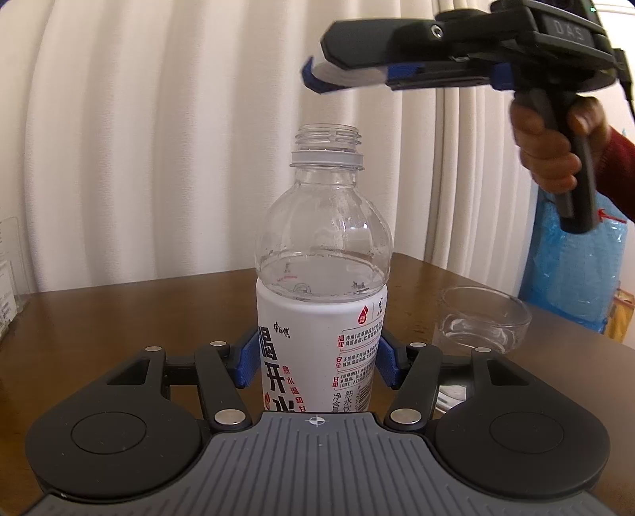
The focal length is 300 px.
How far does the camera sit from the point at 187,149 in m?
0.419

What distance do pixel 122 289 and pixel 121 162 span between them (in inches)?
7.52

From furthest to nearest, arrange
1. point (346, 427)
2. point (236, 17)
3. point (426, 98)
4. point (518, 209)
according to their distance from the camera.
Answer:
1. point (518, 209)
2. point (426, 98)
3. point (236, 17)
4. point (346, 427)

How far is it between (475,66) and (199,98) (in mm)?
420

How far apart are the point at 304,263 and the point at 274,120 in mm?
460

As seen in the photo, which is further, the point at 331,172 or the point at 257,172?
the point at 257,172

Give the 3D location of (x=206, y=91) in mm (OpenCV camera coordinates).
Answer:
(-175, -277, 402)

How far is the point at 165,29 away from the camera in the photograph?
1.103 feet

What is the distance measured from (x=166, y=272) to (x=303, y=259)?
437mm

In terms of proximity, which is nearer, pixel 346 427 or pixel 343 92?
pixel 346 427

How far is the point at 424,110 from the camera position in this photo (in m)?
0.654

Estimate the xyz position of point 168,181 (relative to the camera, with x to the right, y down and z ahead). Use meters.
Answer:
(-0.238, -0.133, 0.434)

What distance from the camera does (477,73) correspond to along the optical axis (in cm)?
12.1

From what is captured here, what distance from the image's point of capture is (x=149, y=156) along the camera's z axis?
0.406 meters

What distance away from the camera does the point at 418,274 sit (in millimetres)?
519

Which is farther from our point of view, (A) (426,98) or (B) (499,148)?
(B) (499,148)

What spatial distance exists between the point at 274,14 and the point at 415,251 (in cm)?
64.4

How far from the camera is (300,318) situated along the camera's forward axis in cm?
11.0

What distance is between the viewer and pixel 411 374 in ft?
0.270

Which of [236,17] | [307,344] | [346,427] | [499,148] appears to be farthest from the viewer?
[499,148]

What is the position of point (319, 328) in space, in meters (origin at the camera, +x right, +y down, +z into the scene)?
(0.002, 0.024, 0.110)

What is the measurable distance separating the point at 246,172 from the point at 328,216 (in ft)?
1.399

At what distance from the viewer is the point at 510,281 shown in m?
1.106
